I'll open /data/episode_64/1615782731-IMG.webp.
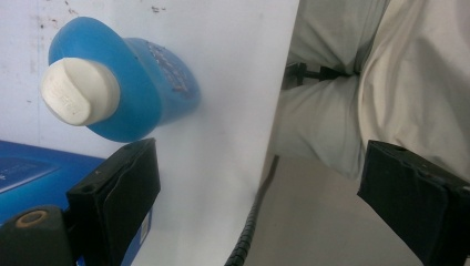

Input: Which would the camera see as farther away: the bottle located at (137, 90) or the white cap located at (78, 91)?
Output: bottle
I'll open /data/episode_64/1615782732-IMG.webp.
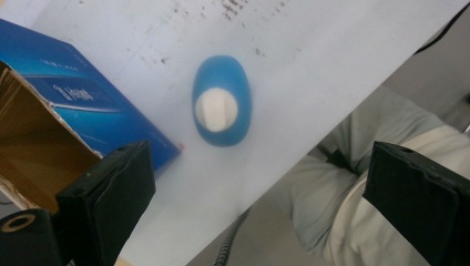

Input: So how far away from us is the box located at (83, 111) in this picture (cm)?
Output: 26.1
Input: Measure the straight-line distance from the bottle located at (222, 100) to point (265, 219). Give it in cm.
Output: 95.5
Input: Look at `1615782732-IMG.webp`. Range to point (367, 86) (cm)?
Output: 35.5
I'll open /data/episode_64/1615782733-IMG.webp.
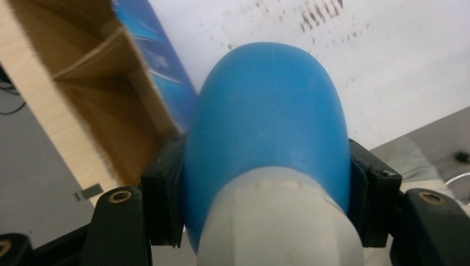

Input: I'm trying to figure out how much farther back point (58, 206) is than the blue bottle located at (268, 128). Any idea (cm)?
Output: 114.9
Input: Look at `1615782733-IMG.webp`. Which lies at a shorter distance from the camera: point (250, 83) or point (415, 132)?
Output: point (250, 83)
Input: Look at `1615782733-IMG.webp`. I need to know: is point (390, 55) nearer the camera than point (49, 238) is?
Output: yes
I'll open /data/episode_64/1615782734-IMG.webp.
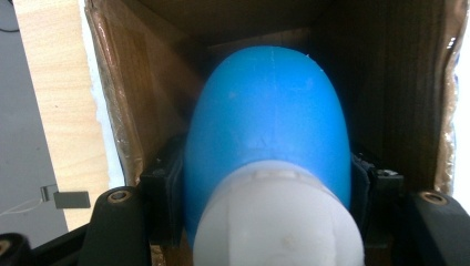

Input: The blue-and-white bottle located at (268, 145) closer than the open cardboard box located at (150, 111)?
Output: yes
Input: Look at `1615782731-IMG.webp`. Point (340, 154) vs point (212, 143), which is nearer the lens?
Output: point (212, 143)
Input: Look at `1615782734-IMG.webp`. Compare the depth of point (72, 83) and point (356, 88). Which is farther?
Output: point (72, 83)
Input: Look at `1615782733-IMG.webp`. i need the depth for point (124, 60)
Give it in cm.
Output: 32.2
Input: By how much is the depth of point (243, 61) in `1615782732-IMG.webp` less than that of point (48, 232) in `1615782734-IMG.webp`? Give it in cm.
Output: 69.7
